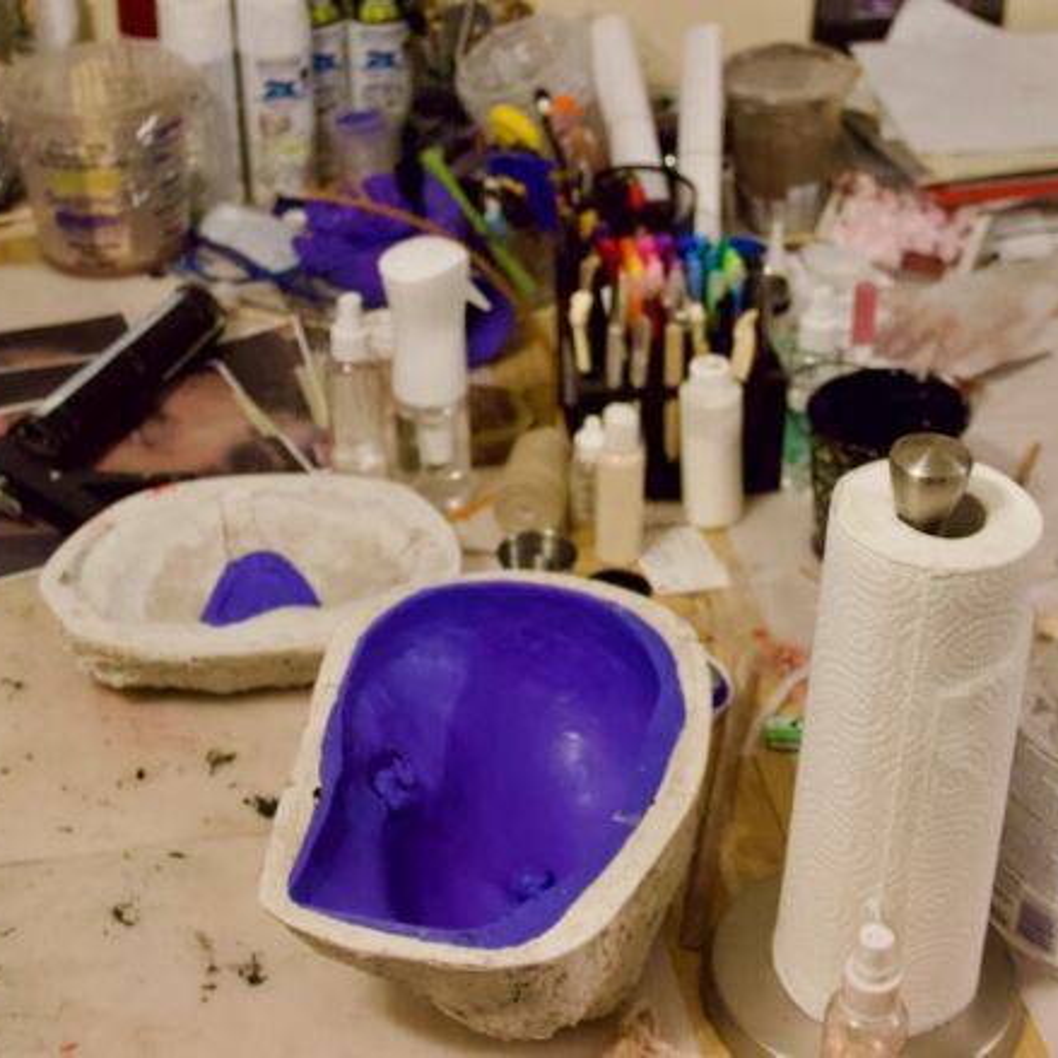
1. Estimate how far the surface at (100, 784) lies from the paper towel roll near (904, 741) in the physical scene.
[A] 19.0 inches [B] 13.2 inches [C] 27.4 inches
[A] 19.0 inches
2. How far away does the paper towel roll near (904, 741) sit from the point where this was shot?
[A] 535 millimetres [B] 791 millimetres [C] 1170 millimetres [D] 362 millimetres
[C] 1170 millimetres
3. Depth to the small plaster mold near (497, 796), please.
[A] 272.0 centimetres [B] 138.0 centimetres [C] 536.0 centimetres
[B] 138.0 centimetres
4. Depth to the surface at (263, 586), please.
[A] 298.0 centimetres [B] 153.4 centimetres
[B] 153.4 centimetres
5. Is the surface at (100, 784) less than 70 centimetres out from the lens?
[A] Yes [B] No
[B] No
